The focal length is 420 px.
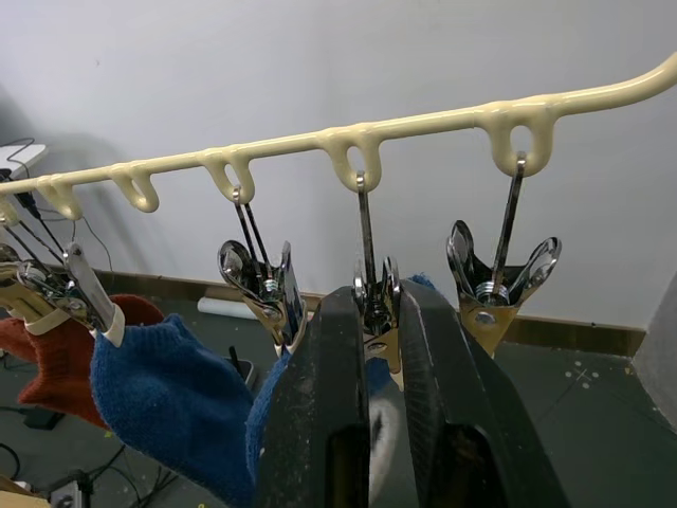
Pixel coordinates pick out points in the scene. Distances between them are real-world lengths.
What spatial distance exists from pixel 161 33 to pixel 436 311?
905 mm

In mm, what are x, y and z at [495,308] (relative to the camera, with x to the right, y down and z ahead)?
(48, 18, 128)

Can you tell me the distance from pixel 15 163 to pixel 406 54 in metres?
0.897

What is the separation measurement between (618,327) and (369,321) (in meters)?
1.045

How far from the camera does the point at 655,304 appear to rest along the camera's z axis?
87.1 centimetres

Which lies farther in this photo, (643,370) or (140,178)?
(643,370)

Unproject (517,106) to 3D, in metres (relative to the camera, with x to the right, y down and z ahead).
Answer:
(0.046, -0.037, 0.106)

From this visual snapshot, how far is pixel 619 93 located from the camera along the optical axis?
0.328 ft

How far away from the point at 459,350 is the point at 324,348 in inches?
0.92

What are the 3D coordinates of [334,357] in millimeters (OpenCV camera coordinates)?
(-1, 18, 70)

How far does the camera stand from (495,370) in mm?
70

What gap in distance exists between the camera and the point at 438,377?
66 millimetres

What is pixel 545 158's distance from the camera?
116 millimetres

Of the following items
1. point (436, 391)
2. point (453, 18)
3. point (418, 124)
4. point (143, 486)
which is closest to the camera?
point (436, 391)

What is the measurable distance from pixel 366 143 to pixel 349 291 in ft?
0.165

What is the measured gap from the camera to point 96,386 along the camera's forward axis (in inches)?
8.57

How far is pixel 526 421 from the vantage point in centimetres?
6.4

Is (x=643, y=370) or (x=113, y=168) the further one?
(x=643, y=370)

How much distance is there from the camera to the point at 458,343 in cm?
7.3

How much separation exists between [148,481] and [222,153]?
1.021 metres

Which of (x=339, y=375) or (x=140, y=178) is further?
(x=140, y=178)

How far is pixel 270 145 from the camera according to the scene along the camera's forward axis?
0.135 meters

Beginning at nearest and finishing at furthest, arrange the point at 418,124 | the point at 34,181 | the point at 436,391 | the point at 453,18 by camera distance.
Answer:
the point at 436,391
the point at 418,124
the point at 34,181
the point at 453,18
